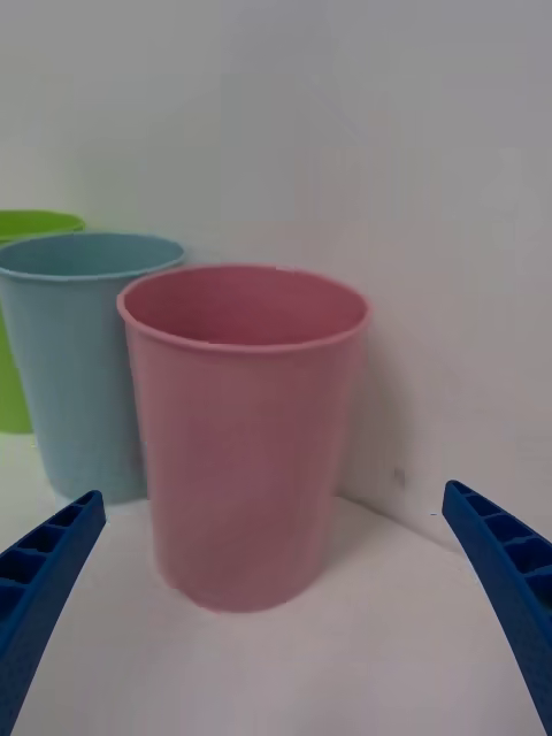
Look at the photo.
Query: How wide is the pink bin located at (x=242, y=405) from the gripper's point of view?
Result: 13.8 cm
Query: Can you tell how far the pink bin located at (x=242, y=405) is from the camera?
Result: 25.1 cm
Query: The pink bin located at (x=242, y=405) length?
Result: 26.4 cm
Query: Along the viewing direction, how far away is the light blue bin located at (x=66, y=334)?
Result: 33.8 cm
